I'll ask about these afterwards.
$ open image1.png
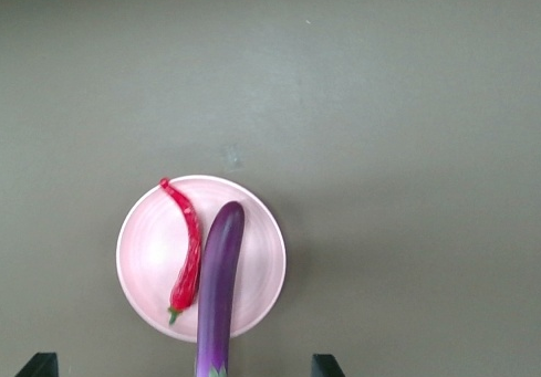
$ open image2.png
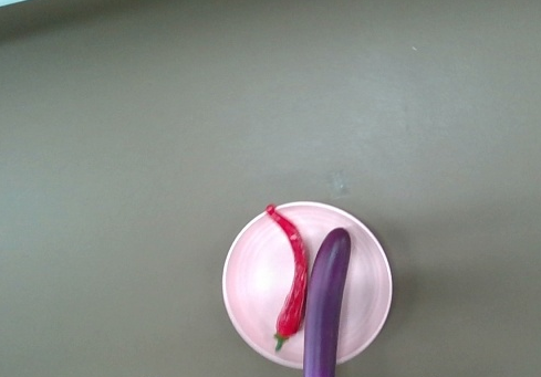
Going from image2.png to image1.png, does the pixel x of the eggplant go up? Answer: No.
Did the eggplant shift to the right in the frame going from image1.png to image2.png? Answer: Yes.
